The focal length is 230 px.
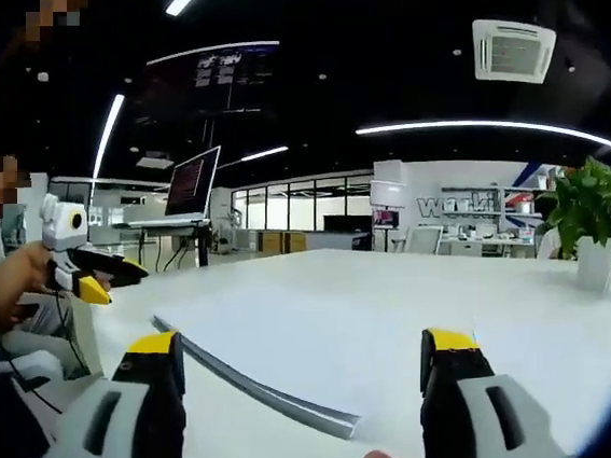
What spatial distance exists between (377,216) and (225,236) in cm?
421.8

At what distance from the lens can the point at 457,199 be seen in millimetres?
4150

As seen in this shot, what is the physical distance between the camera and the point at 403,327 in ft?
0.850

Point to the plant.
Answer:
[594, 213]

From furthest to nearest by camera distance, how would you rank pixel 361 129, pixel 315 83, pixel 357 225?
pixel 357 225 > pixel 361 129 > pixel 315 83

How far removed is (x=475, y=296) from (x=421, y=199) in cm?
509.6

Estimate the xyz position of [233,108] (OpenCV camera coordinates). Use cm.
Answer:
(-24.7, -42.1, 68.0)

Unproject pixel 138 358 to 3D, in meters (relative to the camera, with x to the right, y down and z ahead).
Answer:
(-0.068, 0.052, 0.062)

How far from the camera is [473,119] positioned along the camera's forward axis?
2591mm

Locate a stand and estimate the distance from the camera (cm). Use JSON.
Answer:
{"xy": [204, 245], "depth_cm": 77.0}

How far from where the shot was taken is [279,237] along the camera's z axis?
5.853 meters

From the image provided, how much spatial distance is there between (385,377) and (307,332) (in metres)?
0.105

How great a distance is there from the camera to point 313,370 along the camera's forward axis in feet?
0.526

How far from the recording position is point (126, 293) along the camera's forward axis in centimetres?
34.2

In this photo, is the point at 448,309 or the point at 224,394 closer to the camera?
the point at 224,394

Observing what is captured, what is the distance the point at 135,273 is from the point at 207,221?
0.386 m

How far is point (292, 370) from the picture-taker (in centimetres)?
15.9

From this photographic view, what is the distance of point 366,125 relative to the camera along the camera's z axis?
3.572 m

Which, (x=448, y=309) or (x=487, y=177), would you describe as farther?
(x=487, y=177)
